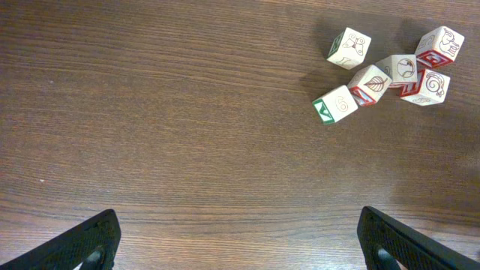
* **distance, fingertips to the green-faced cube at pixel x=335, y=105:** 20 centimetres
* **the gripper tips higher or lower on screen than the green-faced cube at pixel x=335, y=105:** lower
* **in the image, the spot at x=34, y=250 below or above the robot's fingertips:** below
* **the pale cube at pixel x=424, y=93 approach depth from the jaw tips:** 19 centimetres
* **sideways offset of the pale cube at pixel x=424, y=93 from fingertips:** right: 20 centimetres
